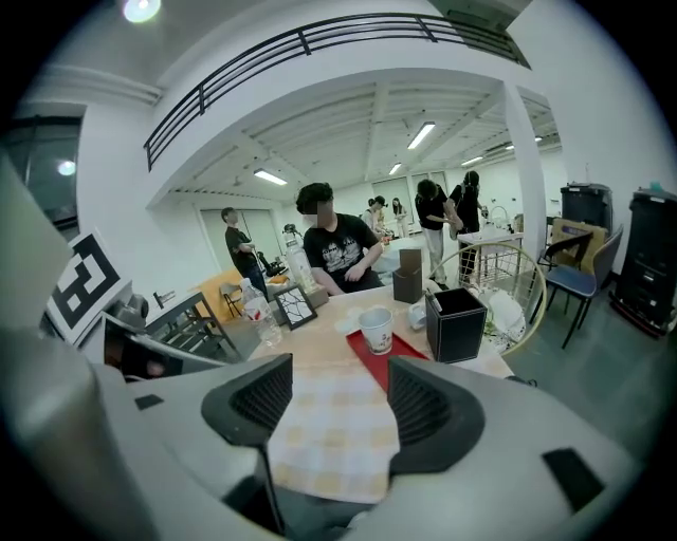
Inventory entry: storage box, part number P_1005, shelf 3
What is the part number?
P_1005
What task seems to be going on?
Picking up or placing a cup
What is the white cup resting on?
A red tray or mat
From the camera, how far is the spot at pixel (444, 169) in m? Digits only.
4.62
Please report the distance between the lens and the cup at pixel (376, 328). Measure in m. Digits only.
0.29
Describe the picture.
A gripper with two black jaws reaches toward a cluttered table in a white-walled room, where a person in a black T-shirt sits and others stand in the background.
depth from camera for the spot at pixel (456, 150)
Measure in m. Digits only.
3.51
